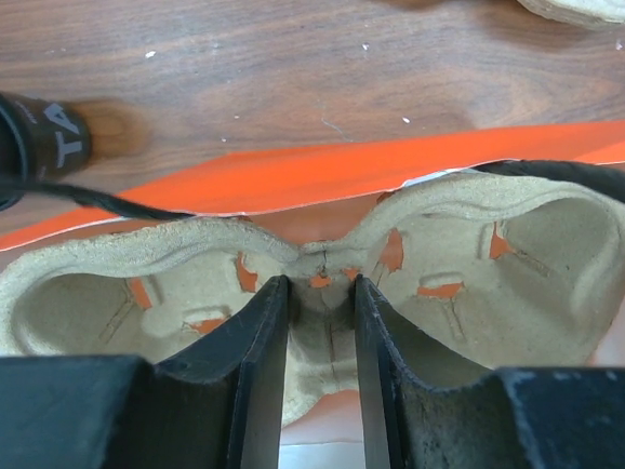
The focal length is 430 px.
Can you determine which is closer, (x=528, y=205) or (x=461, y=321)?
(x=528, y=205)

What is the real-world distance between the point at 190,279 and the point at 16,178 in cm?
19.5

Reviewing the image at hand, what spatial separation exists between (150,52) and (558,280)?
0.338 meters

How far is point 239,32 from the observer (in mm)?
336

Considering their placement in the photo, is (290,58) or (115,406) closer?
(115,406)

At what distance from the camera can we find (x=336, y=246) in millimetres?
132

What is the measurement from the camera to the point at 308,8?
326mm

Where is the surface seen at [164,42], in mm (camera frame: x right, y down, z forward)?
(-119, -154, 344)

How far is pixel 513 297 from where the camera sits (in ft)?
0.545

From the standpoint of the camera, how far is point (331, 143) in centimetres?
35.2

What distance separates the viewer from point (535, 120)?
1.084 feet

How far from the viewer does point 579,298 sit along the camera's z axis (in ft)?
0.489

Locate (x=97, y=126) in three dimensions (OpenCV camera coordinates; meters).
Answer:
(-0.185, -0.093, 0.370)

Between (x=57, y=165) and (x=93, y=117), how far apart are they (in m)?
0.069

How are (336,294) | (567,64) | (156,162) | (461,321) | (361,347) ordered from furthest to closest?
(156,162) > (567,64) > (461,321) > (336,294) > (361,347)

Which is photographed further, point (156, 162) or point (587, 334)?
point (156, 162)

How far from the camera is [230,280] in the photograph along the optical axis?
16.7cm

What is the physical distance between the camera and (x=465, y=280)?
0.173 meters

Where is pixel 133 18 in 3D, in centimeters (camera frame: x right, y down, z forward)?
(-14.3, -17.2, 34.2)

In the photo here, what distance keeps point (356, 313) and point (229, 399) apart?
0.083 meters

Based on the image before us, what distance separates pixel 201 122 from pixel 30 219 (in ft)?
0.633

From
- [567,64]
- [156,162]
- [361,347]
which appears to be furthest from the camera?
[156,162]

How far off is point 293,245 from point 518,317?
97 mm
